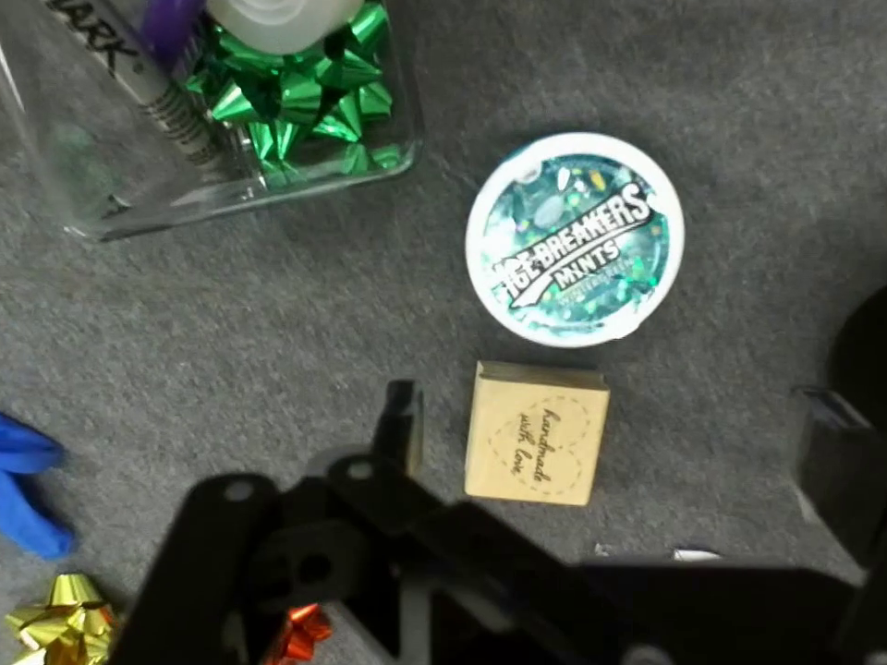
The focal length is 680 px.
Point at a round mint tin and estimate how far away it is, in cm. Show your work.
Position in the image: (577, 229)
Edges: (466, 240), (683, 240)
Size in the image = 683 - 466 = 217 px
True size ≈ 7.7 cm
Distance from the camera = focal length × true size / size in the image = 680 × 7.7 / 217 = 24.1 cm
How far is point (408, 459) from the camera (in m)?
0.126
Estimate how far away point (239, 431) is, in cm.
29.2
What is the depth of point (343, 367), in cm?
28.0
